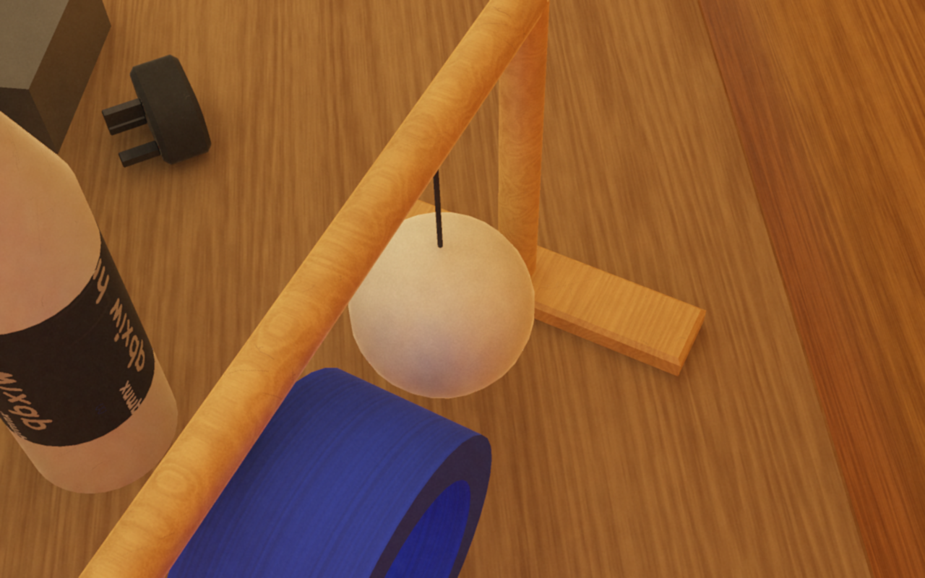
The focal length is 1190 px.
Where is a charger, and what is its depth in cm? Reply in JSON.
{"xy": [161, 113], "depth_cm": 52.9}
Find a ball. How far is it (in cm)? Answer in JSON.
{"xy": [444, 307], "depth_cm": 39.2}
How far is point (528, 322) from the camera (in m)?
0.413
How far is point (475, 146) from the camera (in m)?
0.561
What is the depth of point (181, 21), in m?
0.614
